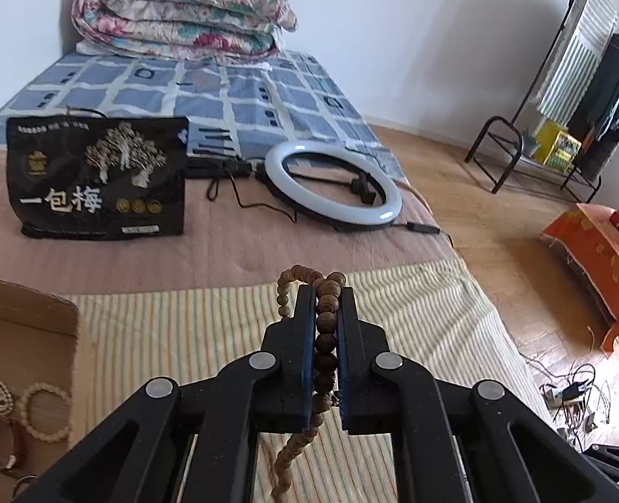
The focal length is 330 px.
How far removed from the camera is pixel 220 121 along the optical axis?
0.67 meters

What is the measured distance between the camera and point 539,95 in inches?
53.33

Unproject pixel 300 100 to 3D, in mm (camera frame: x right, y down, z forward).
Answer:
(-28, -438, 896)

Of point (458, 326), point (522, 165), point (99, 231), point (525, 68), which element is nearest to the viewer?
point (99, 231)

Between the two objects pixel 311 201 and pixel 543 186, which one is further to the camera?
pixel 543 186

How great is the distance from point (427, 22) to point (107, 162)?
1.72 meters

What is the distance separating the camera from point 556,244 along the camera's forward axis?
1.34m

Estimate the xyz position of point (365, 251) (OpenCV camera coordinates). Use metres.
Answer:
(0.084, 0.000, 0.488)

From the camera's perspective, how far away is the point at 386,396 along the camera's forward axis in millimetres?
72

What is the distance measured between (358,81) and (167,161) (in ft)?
4.97

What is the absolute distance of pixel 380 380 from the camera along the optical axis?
76 millimetres

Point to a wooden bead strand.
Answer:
(326, 335)

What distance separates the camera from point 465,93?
172.4cm

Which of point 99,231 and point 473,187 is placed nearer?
point 99,231

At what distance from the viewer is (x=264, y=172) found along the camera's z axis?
20.52 inches

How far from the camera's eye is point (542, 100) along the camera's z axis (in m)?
1.36

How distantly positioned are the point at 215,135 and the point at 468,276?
0.54m

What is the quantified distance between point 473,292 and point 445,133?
5.865 ft

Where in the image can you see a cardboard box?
[8, 303]
